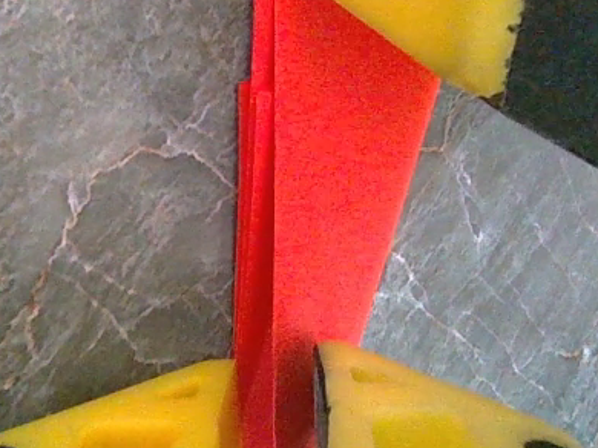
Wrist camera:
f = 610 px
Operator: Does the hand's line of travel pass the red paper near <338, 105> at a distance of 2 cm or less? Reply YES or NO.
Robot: NO
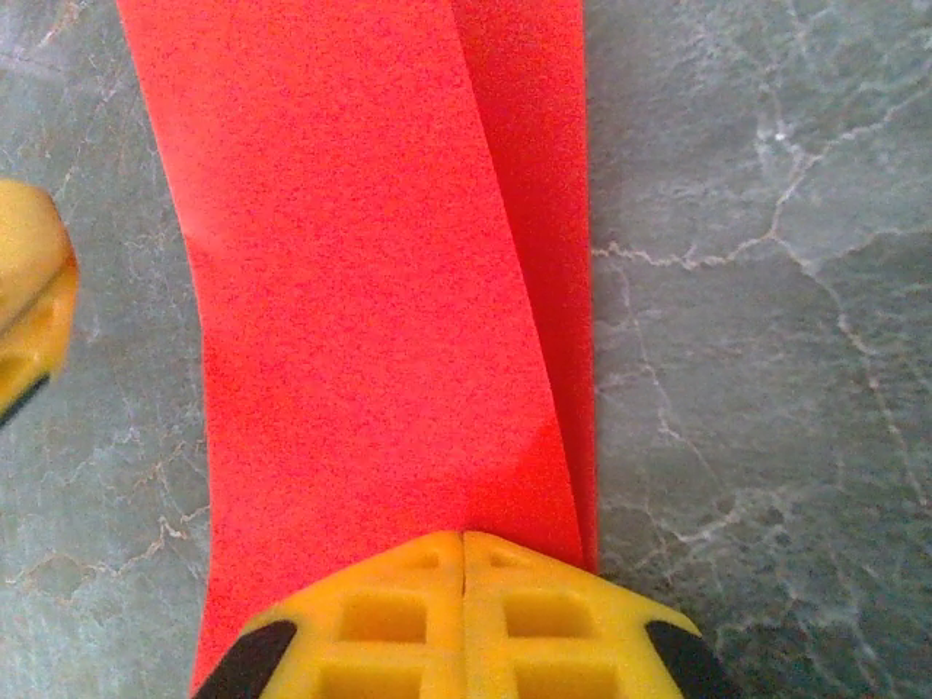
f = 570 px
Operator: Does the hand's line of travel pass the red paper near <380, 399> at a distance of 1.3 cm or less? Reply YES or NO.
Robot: NO
